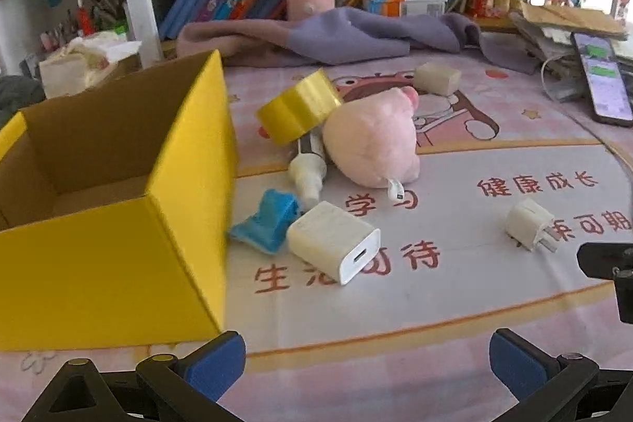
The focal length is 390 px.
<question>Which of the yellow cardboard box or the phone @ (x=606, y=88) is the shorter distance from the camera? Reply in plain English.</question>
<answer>Of the yellow cardboard box and the phone @ (x=606, y=88), the camera is closer to the yellow cardboard box.</answer>
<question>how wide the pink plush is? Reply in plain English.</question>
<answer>The real width of the pink plush is roughly 7.7cm.</answer>
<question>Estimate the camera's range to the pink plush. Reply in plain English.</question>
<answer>The camera sees the pink plush at a depth of 28.8cm.</answer>
